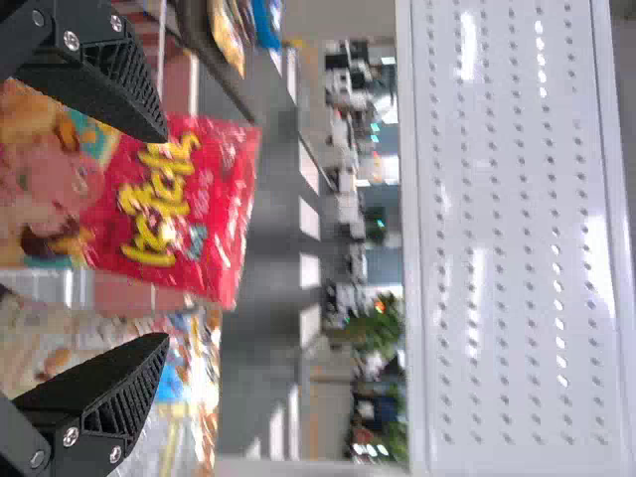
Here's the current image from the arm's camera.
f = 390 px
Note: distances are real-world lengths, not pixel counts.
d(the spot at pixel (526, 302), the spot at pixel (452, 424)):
4.8 inches
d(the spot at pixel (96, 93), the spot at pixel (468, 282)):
12.1 inches
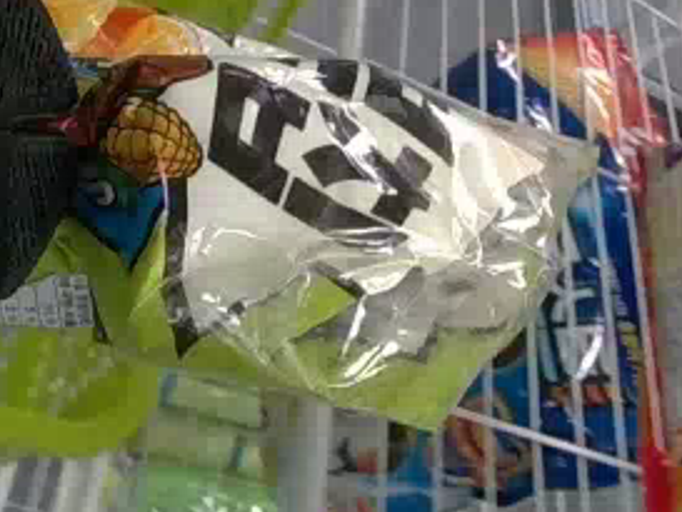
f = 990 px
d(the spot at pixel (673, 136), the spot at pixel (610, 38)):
3.0 inches
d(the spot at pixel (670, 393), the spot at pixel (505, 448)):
4.3 inches
